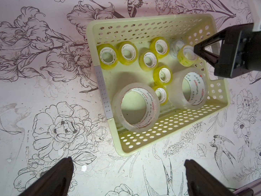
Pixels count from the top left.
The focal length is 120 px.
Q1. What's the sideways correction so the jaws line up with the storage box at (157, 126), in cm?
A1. 6.4cm to the right, approximately.

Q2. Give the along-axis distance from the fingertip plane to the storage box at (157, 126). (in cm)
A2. 14.7cm along the approach axis.

